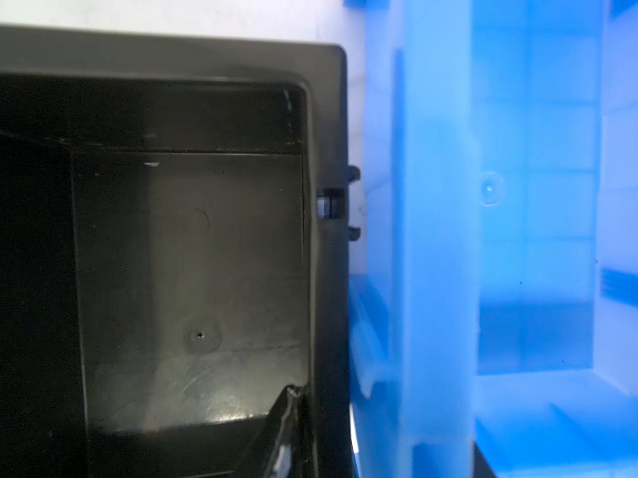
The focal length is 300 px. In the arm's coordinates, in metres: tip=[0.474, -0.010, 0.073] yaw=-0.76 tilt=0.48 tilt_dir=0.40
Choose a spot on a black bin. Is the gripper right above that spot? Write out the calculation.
Black bin: at (124, 232)
Spot straight below the gripper: (343, 395)
Offset right in the image ≈ -0.088 m
Offset up in the image ≈ 0.048 m
Image right, in the arm's axes = (cos(yaw), sin(yaw)) = (cos(-0.76), sin(-0.76)) = (0.725, -0.689)
Image up, in the arm's axes = (-sin(yaw), cos(yaw)) = (0.689, 0.725)
Move = offset right × image right + offset up × image up = -0.088 × (0.725, -0.689) + 0.048 × (0.689, 0.725) = (-0.031, 0.095) m
New position = tip + move = (0.474, -0.010) + (-0.031, 0.095) = (0.443, 0.085) m
Distance to move = √((-0.031)² + 0.095²) = 0.100 m
Lined up (within 0.02 m)? 0.100 ≥ 0.02, so no
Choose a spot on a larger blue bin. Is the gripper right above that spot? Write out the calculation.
Larger blue bin: at (561, 117)
Spot straight below the gripper: (343, 395)
Offset right in the image ≈ 0.124 m
Offset up in the image ≈ 0.101 m
Image right, in the arm's axes = (cos(yaw), sin(yaw)) = (cos(-0.76), sin(-0.76)) = (0.725, -0.689)
Image up, in the arm's axes = (-sin(yaw), cos(yaw)) = (0.689, 0.725)
Move = offset right × image right + offset up × image up = 0.124 × (0.725, -0.689) + 0.101 × (0.689, 0.725) = (0.159, -0.012) m
New position = tip + move = (0.474, -0.010) + (0.159, -0.012) = (0.633, -0.022) m
Distance to move = √(0.159² + (-0.012)²) = 0.159 m
Lined up (within 0.02 m)? 0.159 ≥ 0.02, so no
